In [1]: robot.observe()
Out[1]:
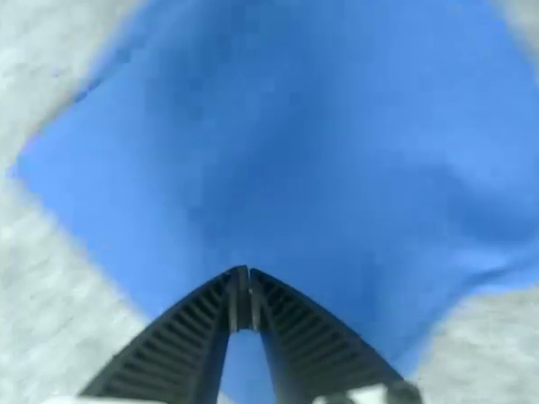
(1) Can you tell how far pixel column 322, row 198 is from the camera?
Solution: About 144 millimeters
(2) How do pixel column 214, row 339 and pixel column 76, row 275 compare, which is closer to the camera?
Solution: Pixel column 214, row 339
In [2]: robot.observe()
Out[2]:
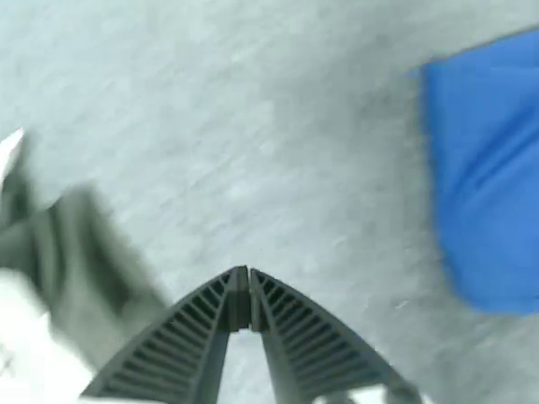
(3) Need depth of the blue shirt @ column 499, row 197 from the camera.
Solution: About 241 millimeters
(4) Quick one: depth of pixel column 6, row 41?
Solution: About 239 millimeters
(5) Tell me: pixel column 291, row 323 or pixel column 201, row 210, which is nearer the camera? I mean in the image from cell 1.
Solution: Pixel column 291, row 323
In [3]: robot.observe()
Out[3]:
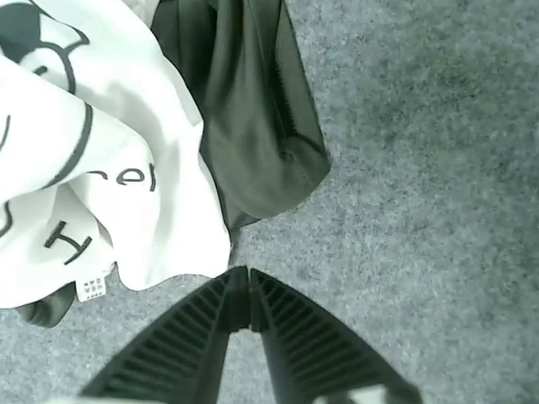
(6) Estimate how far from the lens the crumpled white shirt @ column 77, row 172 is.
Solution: About 129 millimeters
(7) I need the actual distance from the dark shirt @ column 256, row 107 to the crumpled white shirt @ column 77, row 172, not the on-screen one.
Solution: About 73 millimeters
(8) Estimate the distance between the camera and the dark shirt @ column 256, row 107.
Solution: About 166 millimeters
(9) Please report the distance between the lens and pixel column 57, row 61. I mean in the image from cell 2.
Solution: About 241 millimeters
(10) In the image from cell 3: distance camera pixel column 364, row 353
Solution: About 91 millimeters
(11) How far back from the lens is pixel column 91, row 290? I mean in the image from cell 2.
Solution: About 259 millimeters
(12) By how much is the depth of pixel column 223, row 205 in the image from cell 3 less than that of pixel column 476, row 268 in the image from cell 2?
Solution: 70 millimeters
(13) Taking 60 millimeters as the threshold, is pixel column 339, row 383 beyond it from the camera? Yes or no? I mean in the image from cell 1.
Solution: Yes
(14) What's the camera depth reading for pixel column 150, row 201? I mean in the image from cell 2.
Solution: About 253 millimeters
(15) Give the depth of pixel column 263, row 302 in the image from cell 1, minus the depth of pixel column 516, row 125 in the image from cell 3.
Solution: -61 millimeters
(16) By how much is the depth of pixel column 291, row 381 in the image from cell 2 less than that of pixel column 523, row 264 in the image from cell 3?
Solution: 103 millimeters
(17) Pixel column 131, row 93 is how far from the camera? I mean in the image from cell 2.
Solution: About 247 millimeters
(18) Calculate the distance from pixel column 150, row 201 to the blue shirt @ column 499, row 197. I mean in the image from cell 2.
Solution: About 208 millimeters
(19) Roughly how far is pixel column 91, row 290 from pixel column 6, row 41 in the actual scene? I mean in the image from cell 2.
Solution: About 157 millimeters
